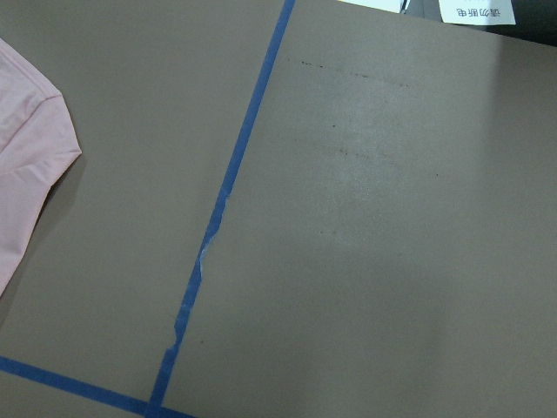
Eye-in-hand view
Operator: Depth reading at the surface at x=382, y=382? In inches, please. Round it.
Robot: Its depth is about 12 inches.
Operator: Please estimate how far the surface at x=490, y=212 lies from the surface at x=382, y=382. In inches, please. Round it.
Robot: Straight line: 7 inches.
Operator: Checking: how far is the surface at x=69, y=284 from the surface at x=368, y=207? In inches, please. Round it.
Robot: Best guess: 10 inches.
